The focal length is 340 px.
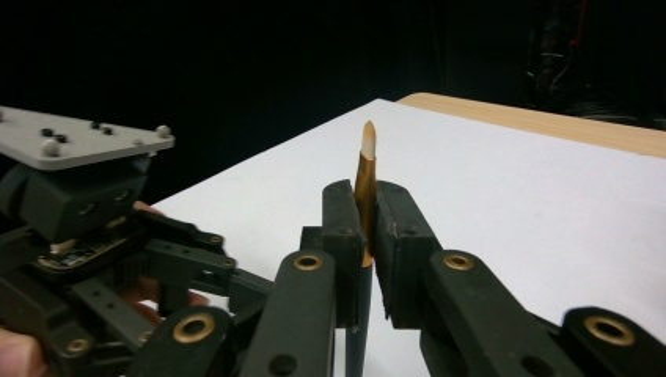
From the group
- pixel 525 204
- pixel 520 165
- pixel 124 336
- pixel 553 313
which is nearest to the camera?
pixel 124 336

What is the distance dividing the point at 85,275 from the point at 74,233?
0.021 metres

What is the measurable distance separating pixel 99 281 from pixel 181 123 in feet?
3.498

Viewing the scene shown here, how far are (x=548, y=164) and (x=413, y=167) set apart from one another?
14.3 centimetres

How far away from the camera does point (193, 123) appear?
113.3cm

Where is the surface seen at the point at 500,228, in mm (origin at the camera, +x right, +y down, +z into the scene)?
(148, 36, 300)

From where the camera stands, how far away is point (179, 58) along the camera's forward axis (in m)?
1.045

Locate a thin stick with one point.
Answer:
[363, 184]

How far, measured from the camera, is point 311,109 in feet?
4.798

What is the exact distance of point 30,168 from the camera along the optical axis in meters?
0.137

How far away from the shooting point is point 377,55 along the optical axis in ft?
5.197

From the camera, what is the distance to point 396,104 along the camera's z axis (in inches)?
23.79

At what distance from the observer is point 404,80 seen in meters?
1.521

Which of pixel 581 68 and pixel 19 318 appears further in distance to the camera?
pixel 581 68

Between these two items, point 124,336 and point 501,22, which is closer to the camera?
point 124,336

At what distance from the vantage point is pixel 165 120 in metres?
1.068

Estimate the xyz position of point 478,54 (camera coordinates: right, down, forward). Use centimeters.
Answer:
(62.1, -57.0, 144.7)

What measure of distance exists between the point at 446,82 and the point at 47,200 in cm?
165.2
